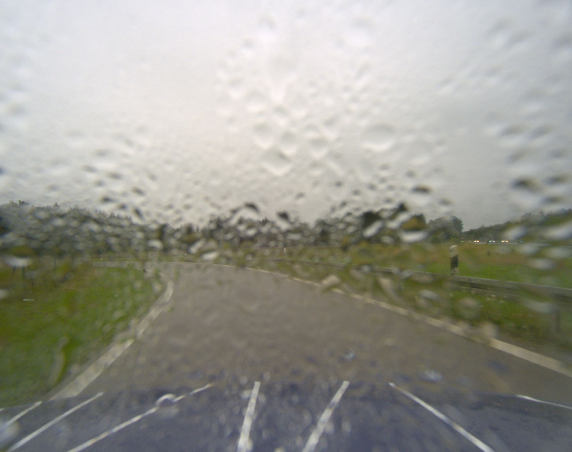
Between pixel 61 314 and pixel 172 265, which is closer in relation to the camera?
pixel 61 314

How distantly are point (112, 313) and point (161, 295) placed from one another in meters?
3.09

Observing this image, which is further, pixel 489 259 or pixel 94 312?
pixel 489 259

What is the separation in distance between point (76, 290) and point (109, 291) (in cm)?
129

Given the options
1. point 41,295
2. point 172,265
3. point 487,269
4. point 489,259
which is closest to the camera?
point 41,295

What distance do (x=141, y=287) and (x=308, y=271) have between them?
8.21m

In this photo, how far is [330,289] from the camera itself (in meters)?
9.06

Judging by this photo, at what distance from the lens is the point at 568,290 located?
729 cm

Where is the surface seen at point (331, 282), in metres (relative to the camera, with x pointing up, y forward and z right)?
(-2.15, 9.95, 1.65)

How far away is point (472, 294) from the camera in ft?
17.3

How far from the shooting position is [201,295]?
9.07 meters

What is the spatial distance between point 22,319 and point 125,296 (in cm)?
382

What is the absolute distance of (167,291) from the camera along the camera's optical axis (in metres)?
10.3

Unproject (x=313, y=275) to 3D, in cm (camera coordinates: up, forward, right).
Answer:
(-224, 1180, 115)

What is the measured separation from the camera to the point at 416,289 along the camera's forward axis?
6.40 metres

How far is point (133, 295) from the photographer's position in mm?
9038

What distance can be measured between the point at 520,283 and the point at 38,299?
1418 cm

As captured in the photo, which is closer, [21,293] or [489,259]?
[21,293]

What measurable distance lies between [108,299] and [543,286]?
13668mm

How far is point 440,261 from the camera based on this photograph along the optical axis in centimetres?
1542

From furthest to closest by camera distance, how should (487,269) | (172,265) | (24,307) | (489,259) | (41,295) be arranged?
1. (172,265)
2. (489,259)
3. (487,269)
4. (41,295)
5. (24,307)

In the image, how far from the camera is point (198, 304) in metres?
7.58

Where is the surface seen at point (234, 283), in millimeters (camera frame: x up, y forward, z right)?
(-2607, 11357, -2360)
